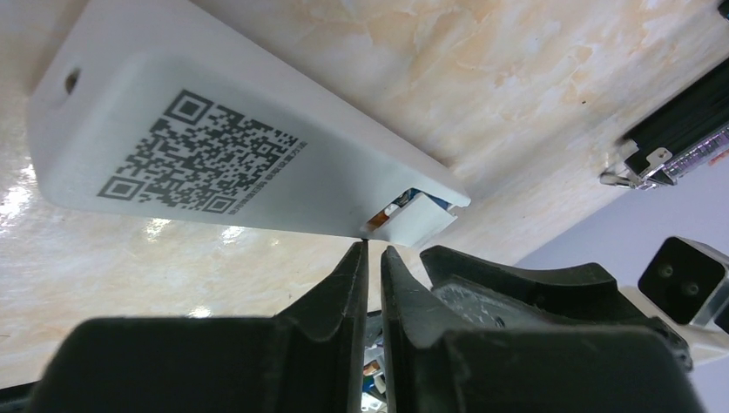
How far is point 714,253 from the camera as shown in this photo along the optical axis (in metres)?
0.21

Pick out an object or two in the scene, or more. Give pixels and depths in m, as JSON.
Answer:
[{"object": "remote control", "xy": [259, 145], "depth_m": 0.071}]

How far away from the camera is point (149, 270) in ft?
0.42

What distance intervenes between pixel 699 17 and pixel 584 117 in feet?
0.21

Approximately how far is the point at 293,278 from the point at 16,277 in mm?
119

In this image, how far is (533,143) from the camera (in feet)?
0.69

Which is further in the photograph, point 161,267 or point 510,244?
point 510,244

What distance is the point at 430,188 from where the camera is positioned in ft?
0.42

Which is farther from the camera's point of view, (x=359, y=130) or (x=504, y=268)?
(x=504, y=268)

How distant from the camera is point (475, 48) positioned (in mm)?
113

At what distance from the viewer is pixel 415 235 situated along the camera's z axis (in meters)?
0.16

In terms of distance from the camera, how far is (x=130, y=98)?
5.2cm

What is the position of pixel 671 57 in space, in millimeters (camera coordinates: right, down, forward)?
(170, -82, 202)

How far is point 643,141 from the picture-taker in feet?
0.94

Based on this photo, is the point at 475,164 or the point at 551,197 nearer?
the point at 475,164

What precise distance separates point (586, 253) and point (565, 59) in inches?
29.28

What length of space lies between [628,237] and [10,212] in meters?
0.89

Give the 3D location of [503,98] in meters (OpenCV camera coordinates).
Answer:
(0.056, -0.043, 0.148)
